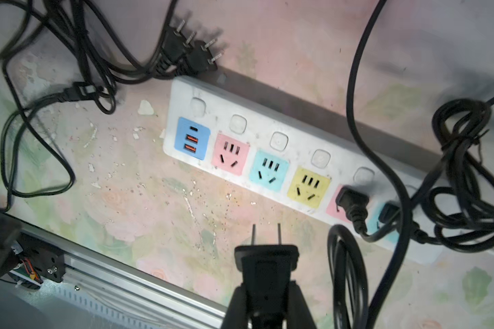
Operator: If the black plug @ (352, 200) and the power strip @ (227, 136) traded places, would the black plug then be on the right or left of the power strip in the photo?
Robot: Left
Operator: Which way would a fan aimed from the black plug at the power strip push the air, right or left as seen by the camera?
Robot: Left
